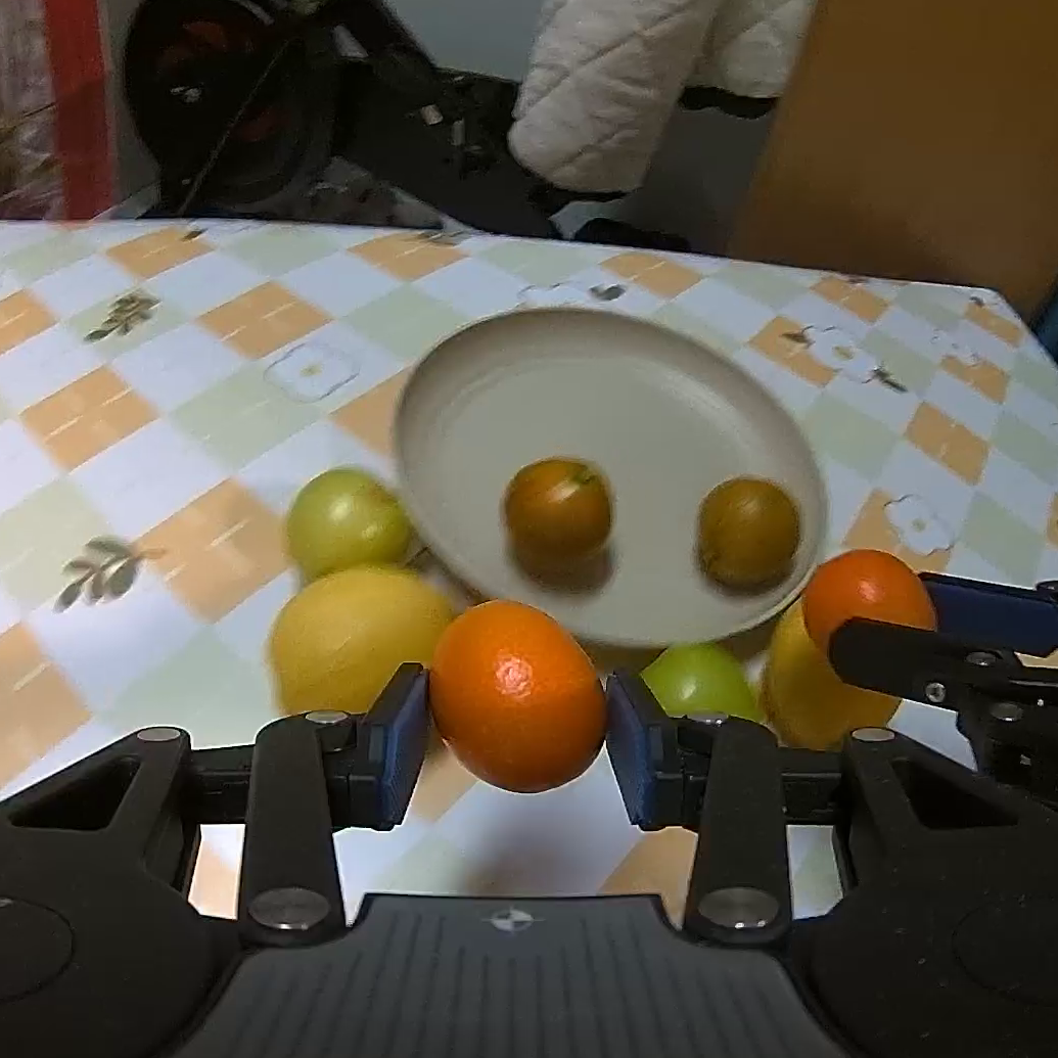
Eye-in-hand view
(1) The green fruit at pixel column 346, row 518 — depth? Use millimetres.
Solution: 264
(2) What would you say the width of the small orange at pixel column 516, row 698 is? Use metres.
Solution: 0.03
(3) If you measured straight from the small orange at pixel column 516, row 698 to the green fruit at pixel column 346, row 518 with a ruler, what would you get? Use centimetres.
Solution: 14
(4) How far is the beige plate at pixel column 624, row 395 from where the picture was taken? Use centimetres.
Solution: 38
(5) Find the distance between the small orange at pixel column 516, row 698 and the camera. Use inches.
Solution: 5
